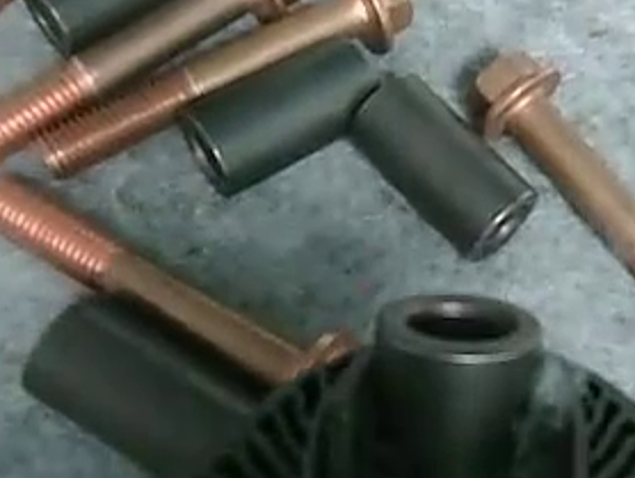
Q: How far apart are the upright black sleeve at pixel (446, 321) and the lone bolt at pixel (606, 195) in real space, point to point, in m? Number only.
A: 0.068
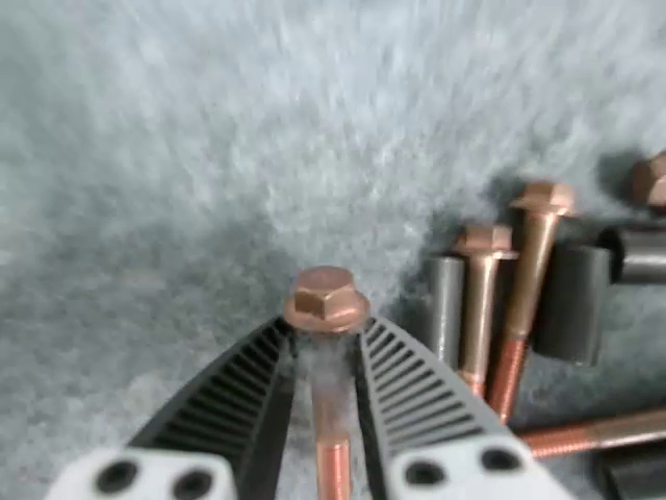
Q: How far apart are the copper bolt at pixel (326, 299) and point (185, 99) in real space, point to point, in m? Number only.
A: 0.091
